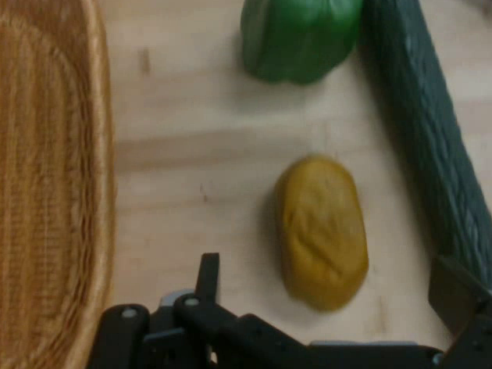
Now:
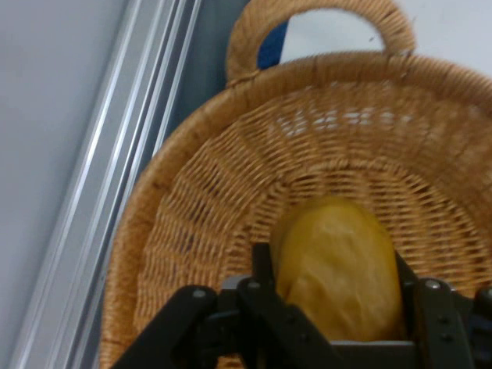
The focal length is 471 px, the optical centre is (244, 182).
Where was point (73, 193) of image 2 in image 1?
out of view
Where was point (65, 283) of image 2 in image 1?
out of view
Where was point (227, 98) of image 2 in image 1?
out of view
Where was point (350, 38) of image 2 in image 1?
out of view
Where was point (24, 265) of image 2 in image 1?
out of view
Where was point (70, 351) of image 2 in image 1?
out of view
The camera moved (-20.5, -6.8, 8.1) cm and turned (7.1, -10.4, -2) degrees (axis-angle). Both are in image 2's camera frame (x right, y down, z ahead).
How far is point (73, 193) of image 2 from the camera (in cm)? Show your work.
Match in image 1: out of view, so can't triangulate
Depth ≈ 35.5 cm
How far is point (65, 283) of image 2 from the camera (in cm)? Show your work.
Match in image 1: out of view, so can't triangulate
Depth ≈ 33.3 cm
